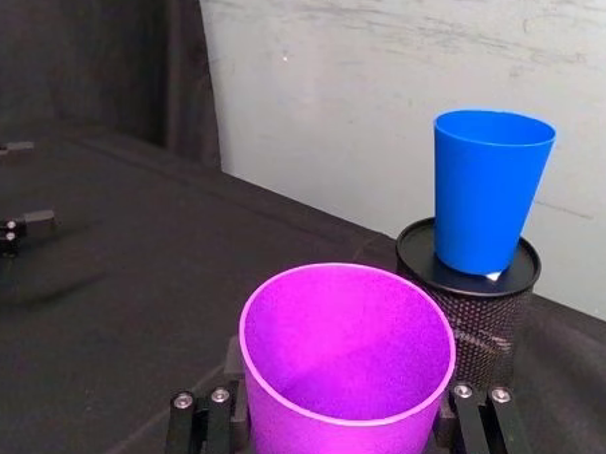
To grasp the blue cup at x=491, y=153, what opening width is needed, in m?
~0.051 meters.
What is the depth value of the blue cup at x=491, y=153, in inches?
~10.3 inches.
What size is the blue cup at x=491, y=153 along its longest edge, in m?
~0.095 meters.
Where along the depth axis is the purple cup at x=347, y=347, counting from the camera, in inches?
~6.5 inches.
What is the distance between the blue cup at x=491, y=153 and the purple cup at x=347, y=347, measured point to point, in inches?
~5.6 inches.
